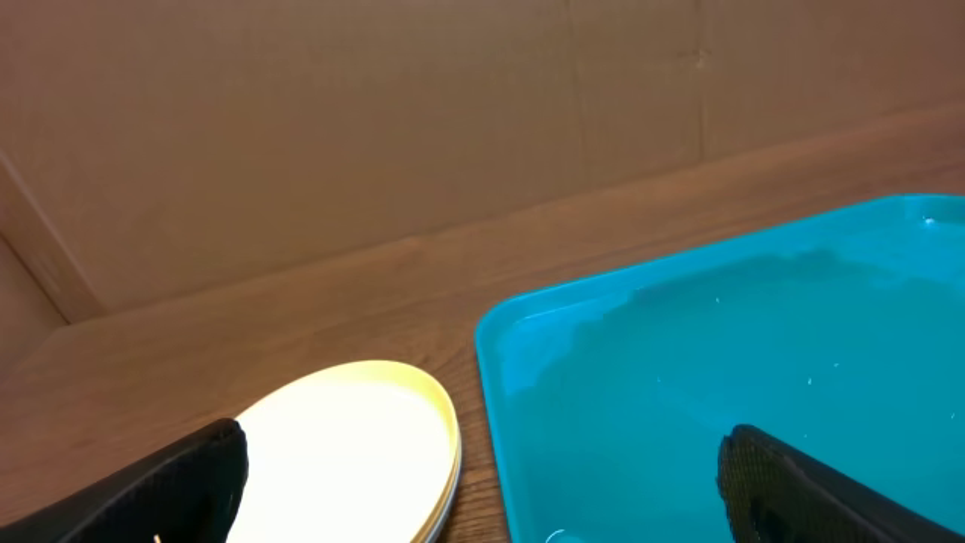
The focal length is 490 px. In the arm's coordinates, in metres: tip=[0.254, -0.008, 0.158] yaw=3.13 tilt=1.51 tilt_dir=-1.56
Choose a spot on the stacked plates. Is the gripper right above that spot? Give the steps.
Stacked plates: at (355, 438)
Where the gripper would land: below the picture
Gap right in the picture: about -0.124 m
Gap up in the picture: about 0.163 m
Picture right, in the arm's axes = (cos(yaw), sin(yaw)) = (cos(3.13), sin(3.13)) = (-1.000, 0.012)
Picture up, in the arm's axes = (-sin(yaw), cos(yaw)) = (-0.012, -1.000)
Move = gap right * picture right + gap up * picture up = -0.124 * (-1.000, 0.012) + 0.163 * (-0.012, -1.000) = (0.122, -0.164) m
Target = tip + move = (0.254, -0.008) + (0.122, -0.164) = (0.376, -0.172) m
Length of the move = sqrt(0.122^2 + (-0.164)^2) = 0.204 m
Lined up (within 0.02 m)? 0.204 >= 0.02, so no
